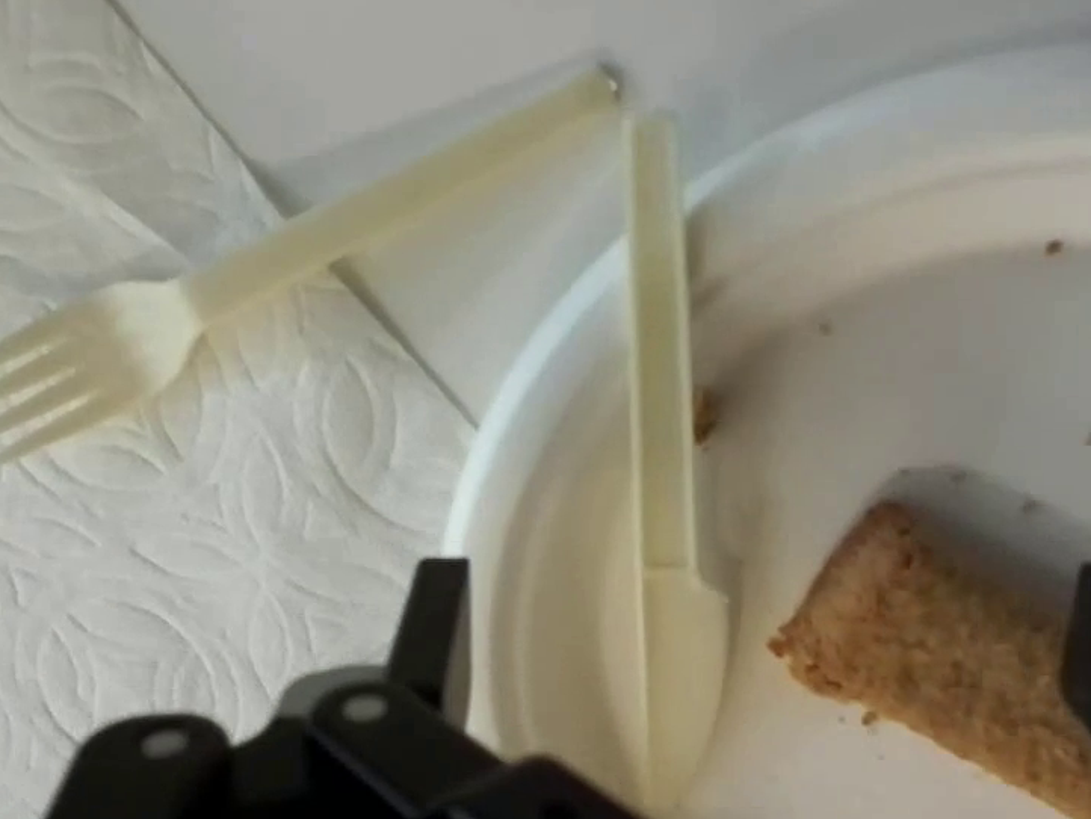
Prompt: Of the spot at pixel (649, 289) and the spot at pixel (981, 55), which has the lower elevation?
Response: It's the spot at pixel (981, 55).

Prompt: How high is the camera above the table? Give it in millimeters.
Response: The camera is at 205 mm.

